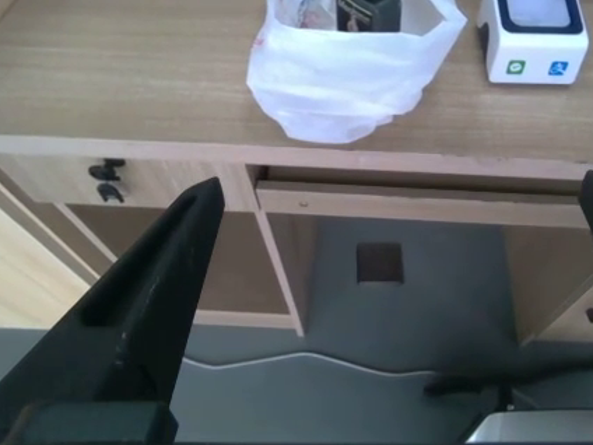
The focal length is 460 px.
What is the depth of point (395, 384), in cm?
99.0
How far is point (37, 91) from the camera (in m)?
0.470
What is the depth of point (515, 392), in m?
0.980
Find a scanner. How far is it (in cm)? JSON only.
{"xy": [537, 27], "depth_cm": 45.4}
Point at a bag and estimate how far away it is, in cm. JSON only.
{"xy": [327, 69], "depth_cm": 36.8}
